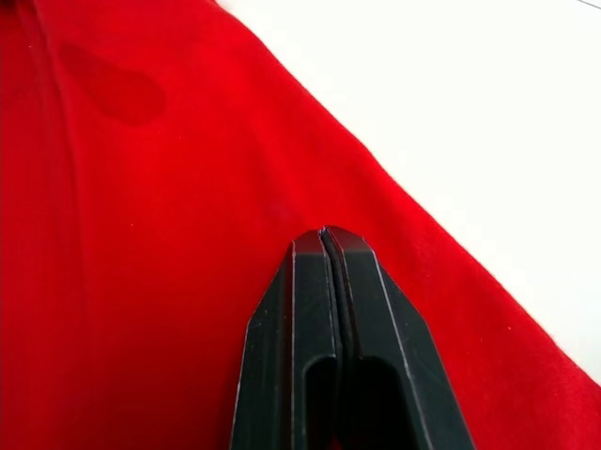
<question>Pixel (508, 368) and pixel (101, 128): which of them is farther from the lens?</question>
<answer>pixel (101, 128)</answer>
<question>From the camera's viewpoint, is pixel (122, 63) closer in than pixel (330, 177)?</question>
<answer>no</answer>
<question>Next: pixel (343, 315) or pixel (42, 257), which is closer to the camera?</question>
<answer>pixel (343, 315)</answer>
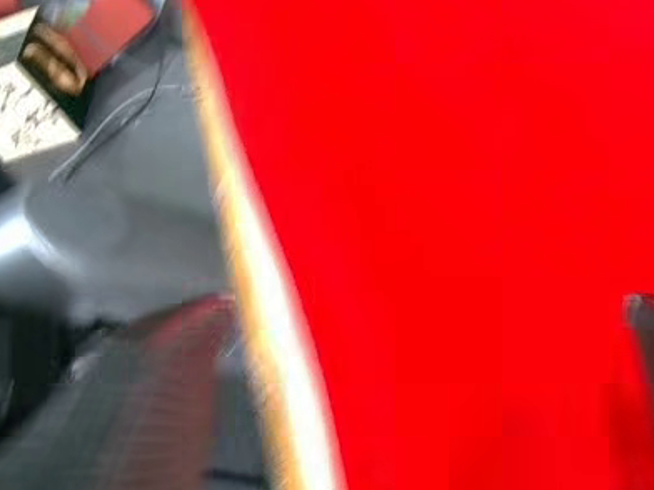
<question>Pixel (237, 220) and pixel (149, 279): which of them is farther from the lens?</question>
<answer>pixel (149, 279)</answer>
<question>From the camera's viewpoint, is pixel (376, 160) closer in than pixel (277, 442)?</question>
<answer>no</answer>
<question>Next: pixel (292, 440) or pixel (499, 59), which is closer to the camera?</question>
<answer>pixel (292, 440)</answer>
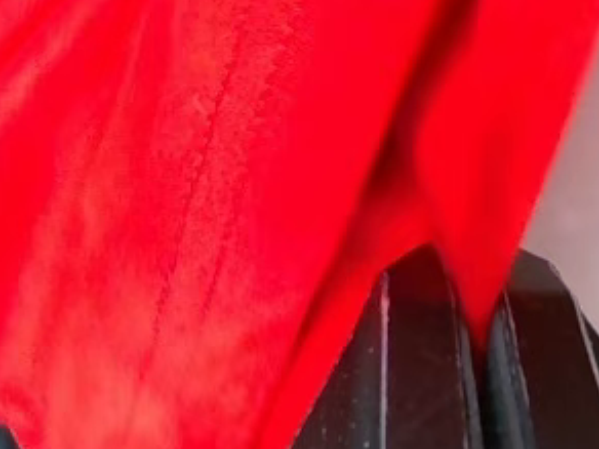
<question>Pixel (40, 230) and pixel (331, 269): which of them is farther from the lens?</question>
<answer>pixel (40, 230)</answer>
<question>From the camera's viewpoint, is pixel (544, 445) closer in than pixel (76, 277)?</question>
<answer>yes</answer>
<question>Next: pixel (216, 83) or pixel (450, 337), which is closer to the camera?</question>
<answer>pixel (450, 337)</answer>
